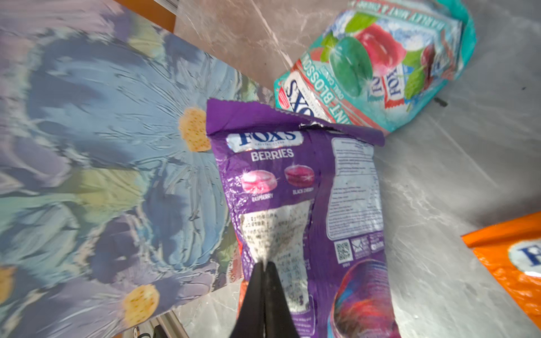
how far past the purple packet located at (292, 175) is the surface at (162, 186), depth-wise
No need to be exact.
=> 47 mm
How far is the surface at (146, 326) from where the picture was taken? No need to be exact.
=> 464 mm
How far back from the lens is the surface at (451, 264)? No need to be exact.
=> 140 mm
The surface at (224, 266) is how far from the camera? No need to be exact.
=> 174 mm
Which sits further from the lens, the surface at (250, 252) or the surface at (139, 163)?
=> the surface at (139, 163)
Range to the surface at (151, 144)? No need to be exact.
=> 136 mm
